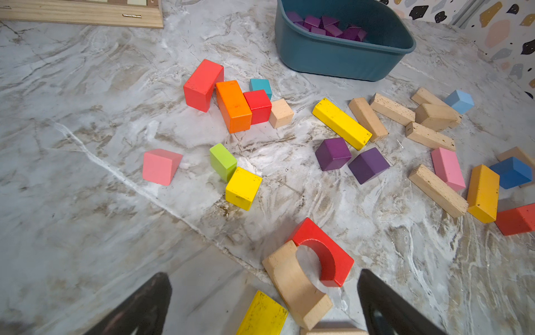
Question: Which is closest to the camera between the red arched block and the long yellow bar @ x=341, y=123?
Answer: red arched block

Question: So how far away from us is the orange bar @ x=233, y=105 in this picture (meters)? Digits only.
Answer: 0.232

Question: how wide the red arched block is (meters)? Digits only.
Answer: 0.032

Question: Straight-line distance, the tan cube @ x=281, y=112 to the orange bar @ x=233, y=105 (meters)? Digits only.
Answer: 0.065

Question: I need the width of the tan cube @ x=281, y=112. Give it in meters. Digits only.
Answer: 0.032

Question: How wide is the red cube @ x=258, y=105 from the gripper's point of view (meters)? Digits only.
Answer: 0.029

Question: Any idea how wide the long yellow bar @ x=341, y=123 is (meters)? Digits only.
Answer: 0.032

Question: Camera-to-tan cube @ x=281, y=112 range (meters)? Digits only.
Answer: 0.256

